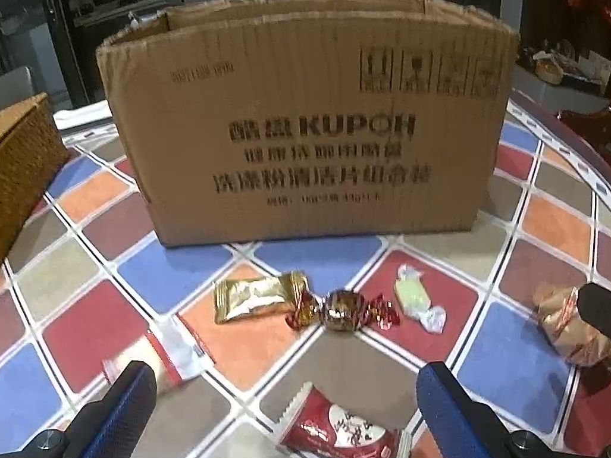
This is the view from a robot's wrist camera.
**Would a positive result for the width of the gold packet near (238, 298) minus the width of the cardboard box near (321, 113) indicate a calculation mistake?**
yes

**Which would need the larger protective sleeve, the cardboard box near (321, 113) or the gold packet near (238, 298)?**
the cardboard box

